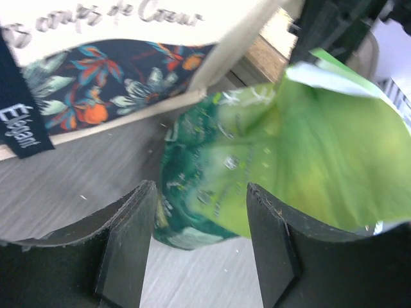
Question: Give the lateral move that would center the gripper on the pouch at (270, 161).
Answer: right 5.9 cm

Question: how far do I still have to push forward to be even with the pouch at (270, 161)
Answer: 5.3 cm

